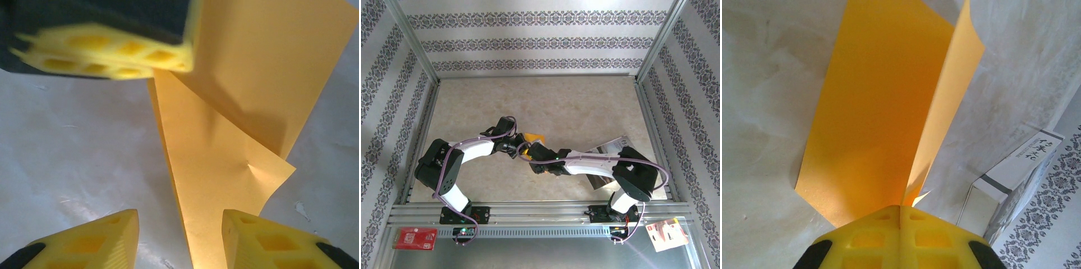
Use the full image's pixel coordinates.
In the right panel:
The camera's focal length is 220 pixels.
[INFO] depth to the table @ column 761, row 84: 7 centimetres.
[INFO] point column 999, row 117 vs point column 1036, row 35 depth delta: 3 centimetres.
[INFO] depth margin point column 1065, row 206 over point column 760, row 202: 48 centimetres.
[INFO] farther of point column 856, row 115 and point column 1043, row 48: Point column 1043, row 48.
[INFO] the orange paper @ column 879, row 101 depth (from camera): 11 centimetres.
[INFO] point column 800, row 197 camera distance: 11 centimetres.
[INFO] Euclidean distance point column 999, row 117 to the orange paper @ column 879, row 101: 18 centimetres.
